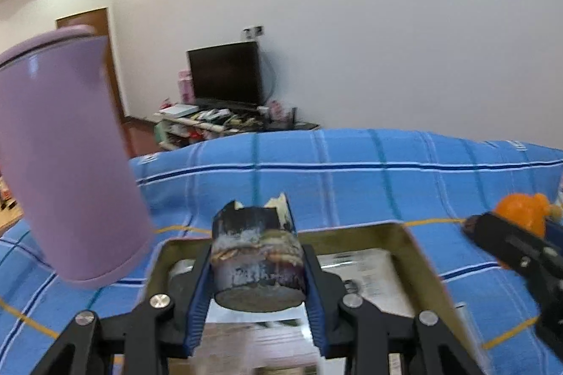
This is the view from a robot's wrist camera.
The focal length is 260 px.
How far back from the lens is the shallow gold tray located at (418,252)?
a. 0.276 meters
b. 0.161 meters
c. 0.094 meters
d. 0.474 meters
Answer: b.
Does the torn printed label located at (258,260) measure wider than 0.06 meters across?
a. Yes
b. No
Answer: b.
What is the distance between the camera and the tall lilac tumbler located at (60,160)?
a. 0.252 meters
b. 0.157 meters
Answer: b.
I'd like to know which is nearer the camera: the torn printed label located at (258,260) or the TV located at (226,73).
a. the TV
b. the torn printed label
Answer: b.
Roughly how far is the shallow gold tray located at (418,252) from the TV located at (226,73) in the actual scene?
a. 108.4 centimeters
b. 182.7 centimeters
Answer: b.
